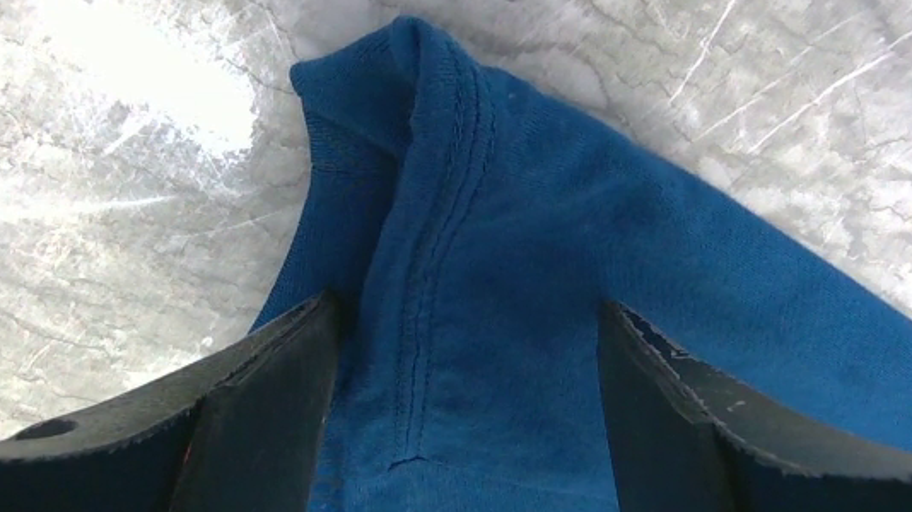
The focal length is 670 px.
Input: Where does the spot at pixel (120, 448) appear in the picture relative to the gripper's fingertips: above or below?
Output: below
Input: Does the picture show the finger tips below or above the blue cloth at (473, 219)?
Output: below
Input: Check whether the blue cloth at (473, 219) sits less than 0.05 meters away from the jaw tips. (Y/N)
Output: Y
